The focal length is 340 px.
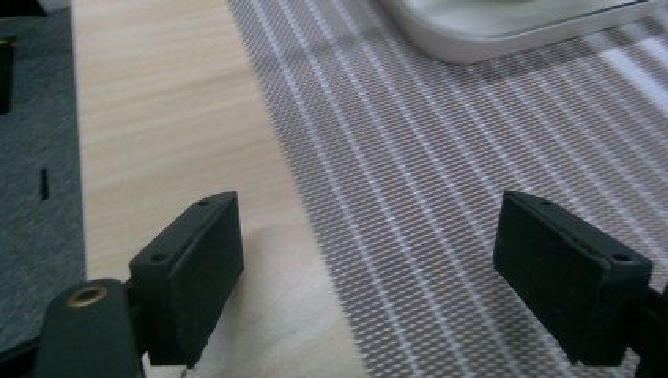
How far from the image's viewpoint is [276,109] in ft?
0.450

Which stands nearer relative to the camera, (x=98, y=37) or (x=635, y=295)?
(x=635, y=295)

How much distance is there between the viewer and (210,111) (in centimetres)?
13.6

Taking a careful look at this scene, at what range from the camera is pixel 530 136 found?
13.3 centimetres

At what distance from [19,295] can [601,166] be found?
39.88 inches

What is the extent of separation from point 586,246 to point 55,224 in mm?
1033

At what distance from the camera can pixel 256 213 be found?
11.5cm

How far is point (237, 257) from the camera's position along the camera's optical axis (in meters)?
0.102

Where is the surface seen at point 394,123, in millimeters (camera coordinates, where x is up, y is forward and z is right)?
(26, 135, 23)

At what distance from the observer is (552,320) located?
0.240 ft

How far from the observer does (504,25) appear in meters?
0.166

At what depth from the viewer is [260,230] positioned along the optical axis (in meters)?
0.112

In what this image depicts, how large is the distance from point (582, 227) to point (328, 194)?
0.238ft

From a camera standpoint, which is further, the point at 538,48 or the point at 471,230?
the point at 538,48

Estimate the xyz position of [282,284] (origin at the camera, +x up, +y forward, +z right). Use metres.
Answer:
(-0.029, 0.104, -0.016)

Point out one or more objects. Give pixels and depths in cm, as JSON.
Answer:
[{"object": "striped placemat", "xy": [473, 172], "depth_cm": 12.4}]

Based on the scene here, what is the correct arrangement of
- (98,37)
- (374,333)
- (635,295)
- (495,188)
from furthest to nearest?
1. (98,37)
2. (495,188)
3. (374,333)
4. (635,295)

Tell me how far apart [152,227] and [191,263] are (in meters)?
0.055
